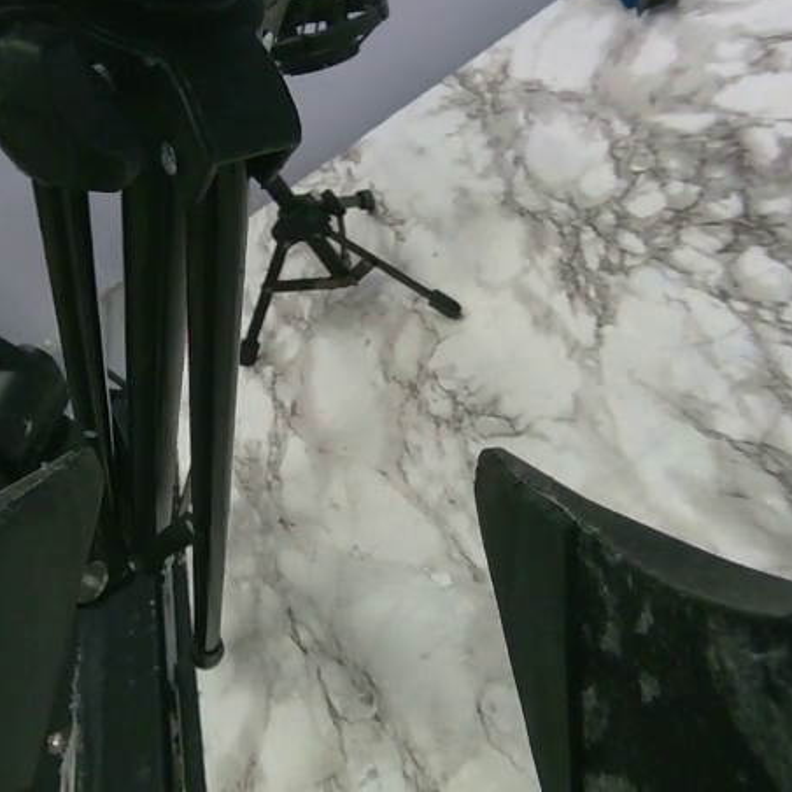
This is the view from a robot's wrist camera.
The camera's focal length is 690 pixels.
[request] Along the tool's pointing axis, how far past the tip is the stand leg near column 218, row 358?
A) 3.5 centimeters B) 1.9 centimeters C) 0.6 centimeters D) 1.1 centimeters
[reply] A
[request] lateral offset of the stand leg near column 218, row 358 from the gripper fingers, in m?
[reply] Left by 0.017 meters
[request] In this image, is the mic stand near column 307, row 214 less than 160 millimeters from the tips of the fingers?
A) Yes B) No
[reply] B
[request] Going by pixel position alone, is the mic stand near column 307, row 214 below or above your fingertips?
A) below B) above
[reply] B
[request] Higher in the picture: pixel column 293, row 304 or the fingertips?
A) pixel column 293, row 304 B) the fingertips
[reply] A
